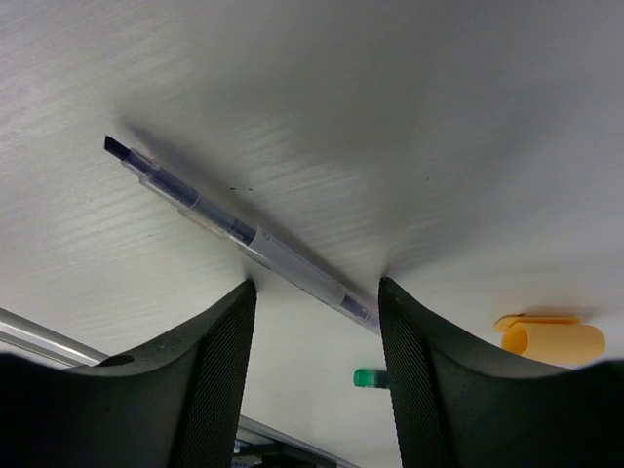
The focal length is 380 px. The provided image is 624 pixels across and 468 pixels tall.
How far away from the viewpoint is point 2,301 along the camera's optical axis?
152 millimetres

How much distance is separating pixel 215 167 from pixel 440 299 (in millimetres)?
111

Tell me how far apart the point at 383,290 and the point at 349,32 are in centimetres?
8.2

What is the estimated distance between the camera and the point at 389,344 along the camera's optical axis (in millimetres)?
115

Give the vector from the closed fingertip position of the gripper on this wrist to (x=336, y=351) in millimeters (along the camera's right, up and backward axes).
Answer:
(12, -44, -58)

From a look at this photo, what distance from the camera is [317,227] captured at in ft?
0.399

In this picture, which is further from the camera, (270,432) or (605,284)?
(270,432)

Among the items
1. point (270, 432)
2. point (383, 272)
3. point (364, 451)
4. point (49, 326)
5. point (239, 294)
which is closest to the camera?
point (239, 294)

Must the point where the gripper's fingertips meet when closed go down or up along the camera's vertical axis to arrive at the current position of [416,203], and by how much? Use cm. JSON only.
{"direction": "up", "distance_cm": 2.8}

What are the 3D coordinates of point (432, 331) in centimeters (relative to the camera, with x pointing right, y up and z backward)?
(2.7, -2.3, -9.0)

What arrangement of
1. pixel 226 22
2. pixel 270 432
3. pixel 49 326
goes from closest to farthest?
pixel 226 22 → pixel 49 326 → pixel 270 432

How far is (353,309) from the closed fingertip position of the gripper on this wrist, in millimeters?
20

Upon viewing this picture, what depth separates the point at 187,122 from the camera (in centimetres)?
8.9

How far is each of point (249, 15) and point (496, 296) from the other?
14.5cm

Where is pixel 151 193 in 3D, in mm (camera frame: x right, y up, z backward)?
(-47, 12, -107)

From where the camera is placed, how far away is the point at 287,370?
0.752 ft

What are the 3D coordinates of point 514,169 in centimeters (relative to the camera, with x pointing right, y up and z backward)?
(5.4, 1.8, -10.4)

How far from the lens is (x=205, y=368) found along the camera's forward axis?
0.268 ft

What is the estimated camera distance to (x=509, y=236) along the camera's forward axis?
129mm

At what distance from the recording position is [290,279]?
13.2cm

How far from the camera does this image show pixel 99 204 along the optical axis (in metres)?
0.110

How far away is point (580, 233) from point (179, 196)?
0.129 m

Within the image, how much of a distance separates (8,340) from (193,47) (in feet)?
0.589

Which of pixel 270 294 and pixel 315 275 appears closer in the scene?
pixel 315 275

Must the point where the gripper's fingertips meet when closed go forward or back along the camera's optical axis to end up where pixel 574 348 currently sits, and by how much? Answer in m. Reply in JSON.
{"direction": "forward", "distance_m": 0.023}

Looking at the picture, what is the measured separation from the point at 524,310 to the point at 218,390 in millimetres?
145
